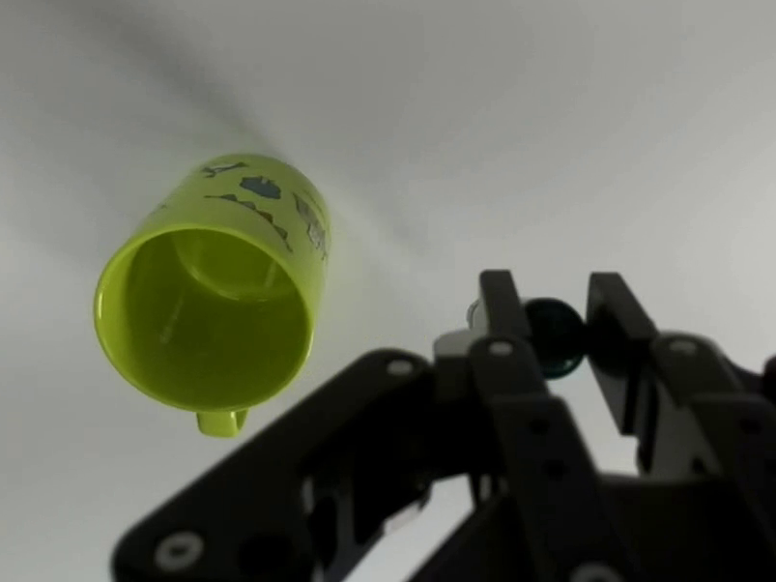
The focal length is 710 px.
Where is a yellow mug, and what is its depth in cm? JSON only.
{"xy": [207, 298], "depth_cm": 35.8}
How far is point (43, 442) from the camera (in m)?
0.413
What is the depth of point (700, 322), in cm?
39.8
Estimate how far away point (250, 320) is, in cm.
35.1
